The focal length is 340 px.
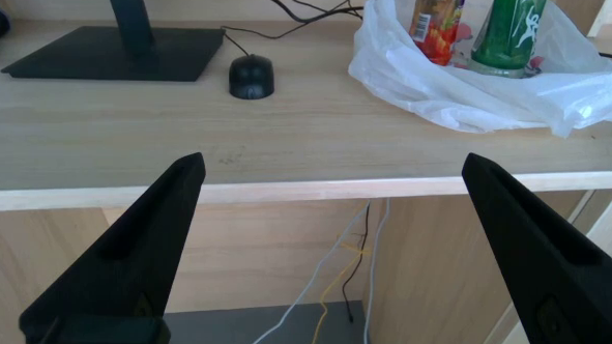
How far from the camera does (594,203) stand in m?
0.32

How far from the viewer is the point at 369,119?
333mm

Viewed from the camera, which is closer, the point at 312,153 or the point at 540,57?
the point at 312,153

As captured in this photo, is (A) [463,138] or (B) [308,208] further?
(B) [308,208]

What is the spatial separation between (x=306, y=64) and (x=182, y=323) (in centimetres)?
97.1

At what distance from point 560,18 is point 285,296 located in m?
1.00

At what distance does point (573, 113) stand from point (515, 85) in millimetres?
45

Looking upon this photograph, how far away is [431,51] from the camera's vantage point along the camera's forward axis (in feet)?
1.46

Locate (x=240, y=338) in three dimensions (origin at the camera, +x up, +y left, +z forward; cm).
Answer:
(-52.3, 20.4, 104.3)

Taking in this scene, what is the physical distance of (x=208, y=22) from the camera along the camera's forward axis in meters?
0.62

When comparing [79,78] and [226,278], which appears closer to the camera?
[79,78]

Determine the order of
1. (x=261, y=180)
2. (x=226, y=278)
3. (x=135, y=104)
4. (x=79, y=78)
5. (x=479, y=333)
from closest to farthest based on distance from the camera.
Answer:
(x=261, y=180)
(x=135, y=104)
(x=79, y=78)
(x=479, y=333)
(x=226, y=278)

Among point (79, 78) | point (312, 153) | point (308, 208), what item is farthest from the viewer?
point (308, 208)

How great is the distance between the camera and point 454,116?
31.1 cm

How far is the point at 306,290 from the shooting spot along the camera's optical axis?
1082mm

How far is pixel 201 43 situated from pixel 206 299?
0.87 metres

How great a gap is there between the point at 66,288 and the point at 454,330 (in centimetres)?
62.3

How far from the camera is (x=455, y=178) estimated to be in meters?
0.26

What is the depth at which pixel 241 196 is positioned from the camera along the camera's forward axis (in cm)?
24.2

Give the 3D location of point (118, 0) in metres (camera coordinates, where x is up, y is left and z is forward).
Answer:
(0.220, 0.241, 0.434)

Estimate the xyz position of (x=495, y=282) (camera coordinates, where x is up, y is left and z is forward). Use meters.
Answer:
(-0.149, -0.256, 0.443)

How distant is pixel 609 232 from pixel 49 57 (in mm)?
676

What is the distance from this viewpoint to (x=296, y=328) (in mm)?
1059
